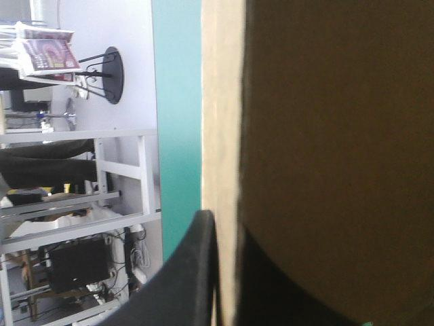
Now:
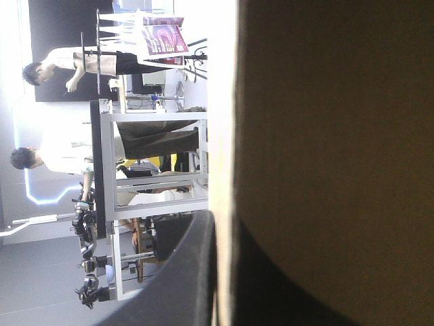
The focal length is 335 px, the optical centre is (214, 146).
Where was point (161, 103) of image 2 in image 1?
[48, 121]
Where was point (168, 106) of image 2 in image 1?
[57, 124]
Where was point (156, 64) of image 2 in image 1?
[42, 80]
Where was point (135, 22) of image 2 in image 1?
[16, 34]
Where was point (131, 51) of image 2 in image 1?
[12, 65]
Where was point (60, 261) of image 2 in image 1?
out of view
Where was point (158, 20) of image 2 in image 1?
[43, 34]
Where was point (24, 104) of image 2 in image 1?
out of view
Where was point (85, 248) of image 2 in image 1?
out of view
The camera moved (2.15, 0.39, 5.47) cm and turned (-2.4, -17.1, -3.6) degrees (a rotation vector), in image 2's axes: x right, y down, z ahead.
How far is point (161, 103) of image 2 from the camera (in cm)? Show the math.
Same point in image 1: (48, 121)
Lens distortion: small
Corrected for the turn = (48, 121) rotated by (2.4, 17.1, 3.6) degrees = (161, 103)
Parallax in x = 161 - 161 = 0 px, too small to triangulate
Estimated depth ≈ 530.3 cm
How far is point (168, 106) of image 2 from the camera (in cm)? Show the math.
Same point in image 1: (57, 124)
Lens distortion: small
Corrected for the turn = (57, 124) rotated by (2.4, 17.1, 3.6) degrees = (168, 106)
Parallax in x = 168 - 168 = 0 px, too small to triangulate
Estimated depth ≈ 521.1 cm
